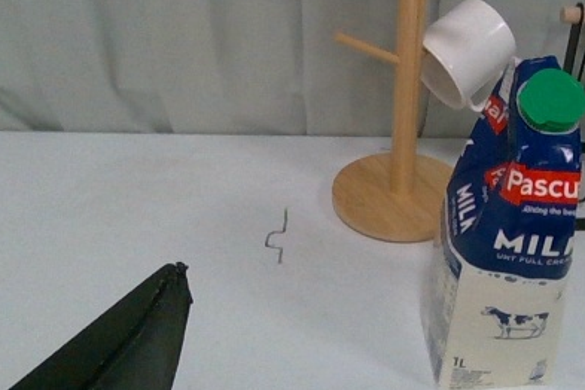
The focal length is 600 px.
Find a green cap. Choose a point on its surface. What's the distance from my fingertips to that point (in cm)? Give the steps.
Where the fingertips would meet: at (418, 270), depth ~ 10.2 cm
Green cap: at (552, 101), depth ~ 27.9 cm
Ahead = object depth - fingertip depth = 27.9 - 10.2 = 17.7 cm
Right of the fingertips ~ 7.9 cm
Down from the fingertips ~ -4.1 cm
Straight-line distance = sqrt(ahead**2 + right**2 + down**2) = sqrt(17.7**2 + 7.9**2 + (-4.1)**2) = 19.8 cm
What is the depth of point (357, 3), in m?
0.529
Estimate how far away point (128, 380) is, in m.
0.079
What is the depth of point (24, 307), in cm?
42.9
